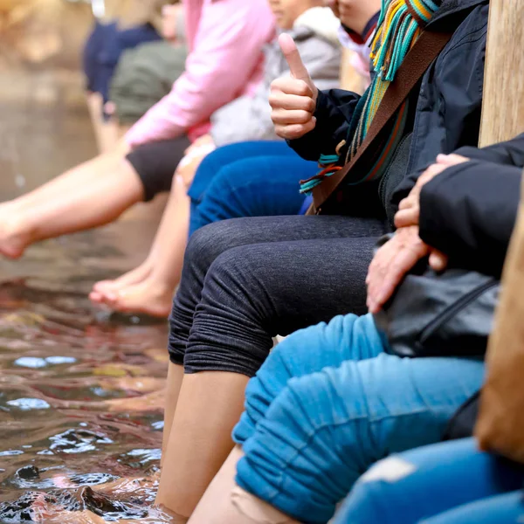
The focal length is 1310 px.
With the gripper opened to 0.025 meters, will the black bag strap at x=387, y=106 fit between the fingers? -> no
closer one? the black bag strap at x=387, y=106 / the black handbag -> the black handbag
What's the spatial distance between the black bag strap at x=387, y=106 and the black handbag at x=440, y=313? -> 0.84 meters
